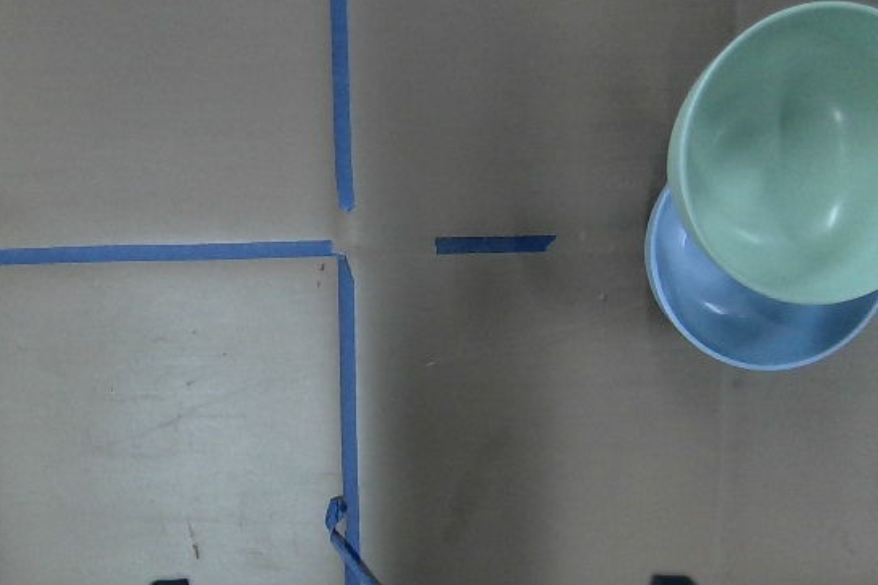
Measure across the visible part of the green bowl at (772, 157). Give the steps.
True span ≈ 13.1 cm
Edge pixels: (773, 15), (773, 297)
Span in pixels = 297 - 15 = 282 px
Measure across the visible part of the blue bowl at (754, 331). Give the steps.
True span ≈ 11.9 cm
Edge pixels: (647, 250), (840, 347)
Span in pixels = √((840 - 647)² + (347 - 250)²) = 216 px
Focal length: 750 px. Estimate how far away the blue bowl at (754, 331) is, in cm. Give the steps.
Depth = focal length × true span / span in pixels = 750 × 11.9 / 216 = 41.3 cm
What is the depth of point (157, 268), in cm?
46.5
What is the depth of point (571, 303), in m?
0.47
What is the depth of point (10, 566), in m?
0.49
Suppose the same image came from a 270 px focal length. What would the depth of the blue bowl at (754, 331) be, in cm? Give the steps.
Depth = focal length × true span / span in pixels = 270 × 11.9 / 216 = 14.9 cm
